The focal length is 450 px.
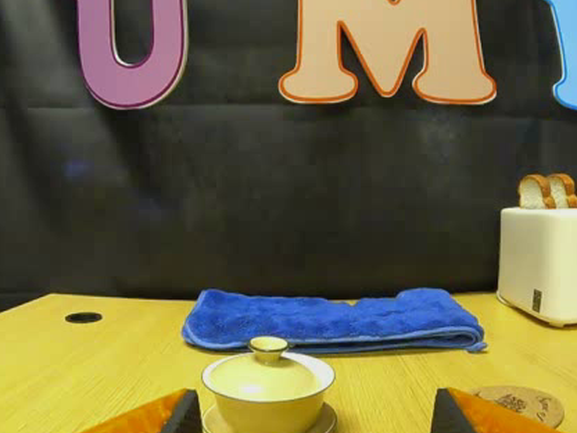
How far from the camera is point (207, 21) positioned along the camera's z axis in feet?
1.997

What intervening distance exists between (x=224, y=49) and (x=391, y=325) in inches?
19.47

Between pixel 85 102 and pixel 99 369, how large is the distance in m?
0.492

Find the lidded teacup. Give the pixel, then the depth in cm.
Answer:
[269,386], 24.8 cm

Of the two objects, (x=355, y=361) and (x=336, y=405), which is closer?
(x=336, y=405)

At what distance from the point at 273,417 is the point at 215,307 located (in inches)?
12.71

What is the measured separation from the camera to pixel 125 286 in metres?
0.709

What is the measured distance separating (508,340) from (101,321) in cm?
52.4

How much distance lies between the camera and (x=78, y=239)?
2.258 ft

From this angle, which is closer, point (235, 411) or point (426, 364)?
point (235, 411)

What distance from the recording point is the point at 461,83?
609 mm

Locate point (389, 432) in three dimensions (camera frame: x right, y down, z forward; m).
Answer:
(0.069, 0.174, 0.274)

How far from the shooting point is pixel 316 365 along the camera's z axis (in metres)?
0.285

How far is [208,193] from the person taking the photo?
2.190 feet

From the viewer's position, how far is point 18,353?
403 millimetres

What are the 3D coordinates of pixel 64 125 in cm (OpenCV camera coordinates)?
(-37.4, -16.8, 65.7)

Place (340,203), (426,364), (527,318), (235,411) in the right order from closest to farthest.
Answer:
(235,411) → (426,364) → (527,318) → (340,203)

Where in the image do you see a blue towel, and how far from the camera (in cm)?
(333, 319), 45.8 cm

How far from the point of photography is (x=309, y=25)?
0.592 meters
